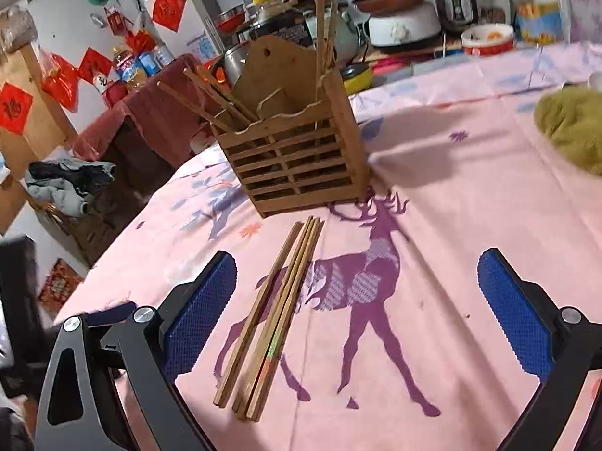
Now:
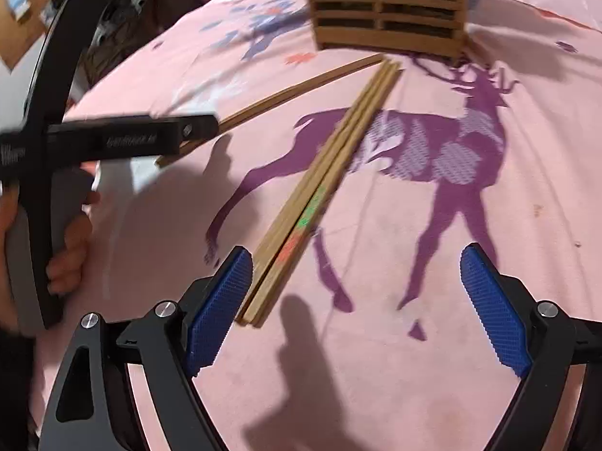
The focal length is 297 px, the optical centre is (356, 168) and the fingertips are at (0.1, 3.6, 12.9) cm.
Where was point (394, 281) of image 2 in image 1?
[332, 376]
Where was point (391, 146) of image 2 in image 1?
[319, 288]
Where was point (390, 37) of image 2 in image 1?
[308, 197]
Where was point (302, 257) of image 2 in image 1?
[275, 375]
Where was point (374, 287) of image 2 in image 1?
[321, 383]
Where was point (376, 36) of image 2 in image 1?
[298, 199]
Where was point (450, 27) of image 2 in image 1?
[347, 175]
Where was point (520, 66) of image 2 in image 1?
[413, 181]
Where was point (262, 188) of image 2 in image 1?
[242, 335]
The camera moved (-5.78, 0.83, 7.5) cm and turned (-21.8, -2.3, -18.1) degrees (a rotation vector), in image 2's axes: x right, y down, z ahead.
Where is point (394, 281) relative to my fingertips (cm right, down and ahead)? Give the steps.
Same point in image 1: (332, 376)
Lens distortion: too large to triangulate
Depth by eye ≈ 12.6 cm
Right of the camera ≈ 1.7 cm
Down from the camera ≈ 5.1 cm
From the fingertips = (right, down, depth) − fingertips = (1.7, 5.1, 12.6) − (0.1, 3.6, 12.9) = (1.6, 1.5, -0.3) cm
Is that point where the fingertips would close? maybe
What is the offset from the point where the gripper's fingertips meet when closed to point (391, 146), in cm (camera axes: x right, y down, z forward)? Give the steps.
Same point in image 1: (319, 288)
Lens distortion: too large to triangulate
Depth by eye ≈ 17.7 cm
Right of the camera = (x − centre x) × depth / focal length = (391 − 356) × 17.7 / 297 = 2.1 cm
Down from the camera = (y − centre y) × depth / focal length = (146 − 168) × 17.7 / 297 = -1.3 cm
From the fingertips = (right, down, depth) − fingertips = (2.1, -1.3, 17.7) − (0.1, 3.6, 12.9) = (2.0, -4.9, 4.8) cm
Is that point where the fingertips would close? no
